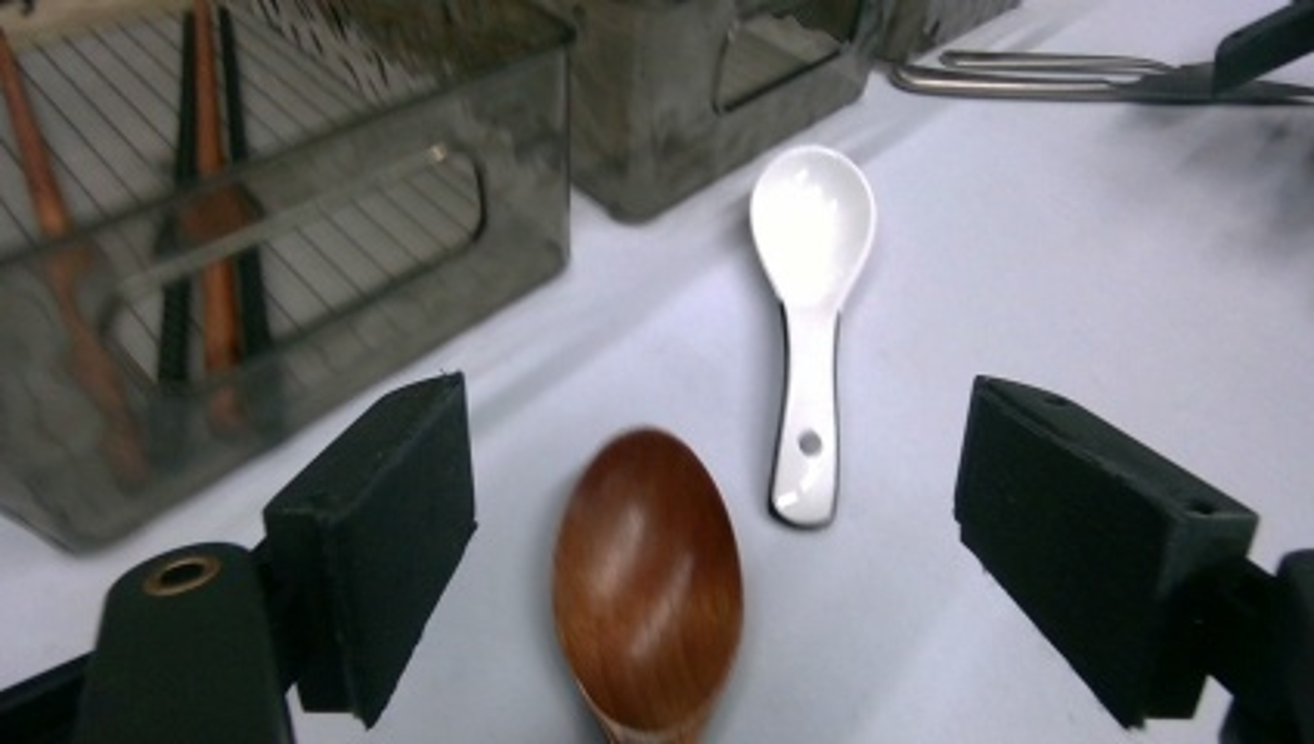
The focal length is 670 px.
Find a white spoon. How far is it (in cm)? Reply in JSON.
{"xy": [813, 206], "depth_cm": 22.7}
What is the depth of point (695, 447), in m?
0.183
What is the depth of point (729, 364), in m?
0.202
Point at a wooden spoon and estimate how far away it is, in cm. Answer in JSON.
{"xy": [646, 568], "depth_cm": 14.8}
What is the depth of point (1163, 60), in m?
0.357
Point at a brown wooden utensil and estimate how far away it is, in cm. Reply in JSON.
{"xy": [69, 261], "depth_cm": 10.9}
